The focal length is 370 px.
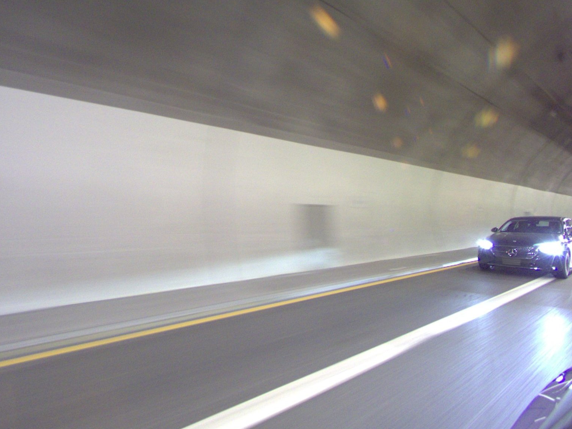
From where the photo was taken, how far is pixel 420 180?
13.5m

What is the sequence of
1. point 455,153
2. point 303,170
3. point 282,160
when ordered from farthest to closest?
point 455,153 → point 303,170 → point 282,160

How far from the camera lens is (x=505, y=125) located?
15910 millimetres

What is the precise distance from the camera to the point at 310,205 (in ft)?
30.8

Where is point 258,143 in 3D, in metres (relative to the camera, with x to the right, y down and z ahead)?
(-0.59, -1.47, 7.98)

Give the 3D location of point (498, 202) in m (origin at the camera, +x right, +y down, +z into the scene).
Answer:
(10.64, -0.59, 19.61)

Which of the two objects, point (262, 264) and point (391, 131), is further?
point (391, 131)

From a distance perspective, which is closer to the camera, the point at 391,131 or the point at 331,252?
the point at 331,252

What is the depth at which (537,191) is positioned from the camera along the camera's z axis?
24407 millimetres

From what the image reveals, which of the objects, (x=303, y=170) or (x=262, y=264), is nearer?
(x=262, y=264)

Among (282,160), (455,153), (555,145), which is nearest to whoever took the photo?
(282,160)

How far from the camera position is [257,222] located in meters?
8.10

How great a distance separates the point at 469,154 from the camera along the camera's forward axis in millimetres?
15533

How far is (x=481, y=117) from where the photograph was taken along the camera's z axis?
14.2m

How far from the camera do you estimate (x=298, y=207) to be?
359 inches

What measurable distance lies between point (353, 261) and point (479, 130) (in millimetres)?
8361

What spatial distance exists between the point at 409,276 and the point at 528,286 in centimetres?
228

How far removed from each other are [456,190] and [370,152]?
21.3 feet

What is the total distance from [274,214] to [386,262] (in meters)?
4.03

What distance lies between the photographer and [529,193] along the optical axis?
23127 millimetres

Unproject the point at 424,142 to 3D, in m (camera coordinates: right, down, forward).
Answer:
(4.60, -2.32, 12.76)

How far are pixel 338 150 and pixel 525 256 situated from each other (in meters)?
5.17

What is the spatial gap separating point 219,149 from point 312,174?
2.93 m
